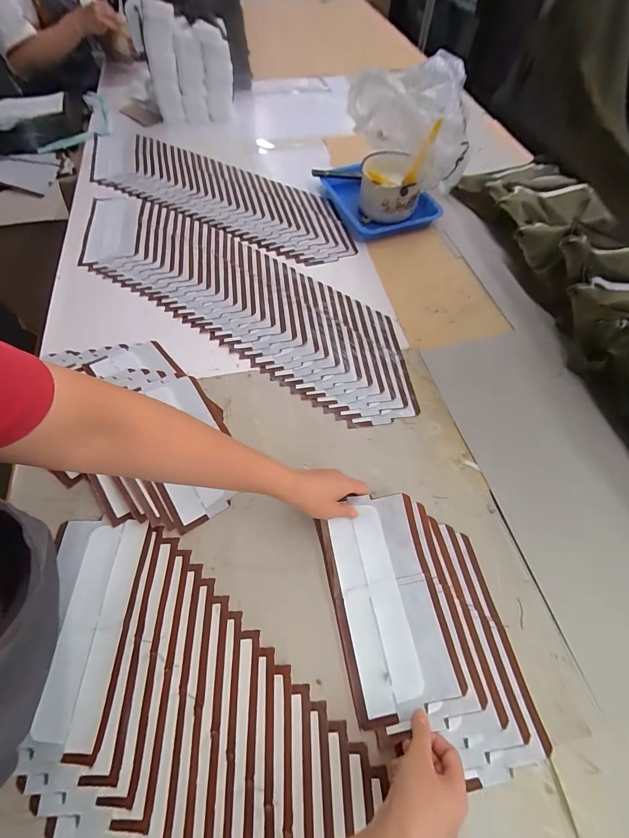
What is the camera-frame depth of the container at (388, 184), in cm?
73.5
